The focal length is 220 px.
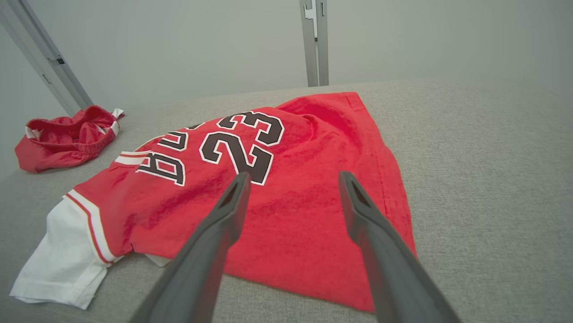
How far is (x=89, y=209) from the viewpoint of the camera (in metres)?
0.26

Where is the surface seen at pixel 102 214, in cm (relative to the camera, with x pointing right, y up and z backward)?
(-20.2, -5.9, -23.8)

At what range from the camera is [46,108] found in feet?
2.56

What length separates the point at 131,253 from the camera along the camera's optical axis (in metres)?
0.23

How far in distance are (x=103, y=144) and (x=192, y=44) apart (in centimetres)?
53.9

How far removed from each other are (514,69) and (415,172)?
759 millimetres

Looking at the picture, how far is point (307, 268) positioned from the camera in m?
0.19

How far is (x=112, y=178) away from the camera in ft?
0.98

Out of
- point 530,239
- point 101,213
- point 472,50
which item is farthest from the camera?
point 472,50

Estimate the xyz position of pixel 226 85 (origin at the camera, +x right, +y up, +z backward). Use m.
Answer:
(-0.226, 0.283, -0.842)

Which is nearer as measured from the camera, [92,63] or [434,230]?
[434,230]

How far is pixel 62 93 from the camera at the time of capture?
0.84 metres

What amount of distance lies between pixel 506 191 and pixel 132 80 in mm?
1135

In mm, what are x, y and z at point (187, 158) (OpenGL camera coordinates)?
(-107, 2, -241)

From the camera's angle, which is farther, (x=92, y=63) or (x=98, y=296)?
(x=92, y=63)

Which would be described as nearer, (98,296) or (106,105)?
(98,296)

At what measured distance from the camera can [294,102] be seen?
34.9cm

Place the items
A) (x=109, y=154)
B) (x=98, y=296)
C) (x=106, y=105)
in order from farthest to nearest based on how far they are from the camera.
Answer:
(x=106, y=105), (x=109, y=154), (x=98, y=296)

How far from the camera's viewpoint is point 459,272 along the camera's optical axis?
171 mm

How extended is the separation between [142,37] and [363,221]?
3.270ft

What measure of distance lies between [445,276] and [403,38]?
2.345 ft

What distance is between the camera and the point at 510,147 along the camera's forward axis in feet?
0.82

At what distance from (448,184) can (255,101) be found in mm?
360
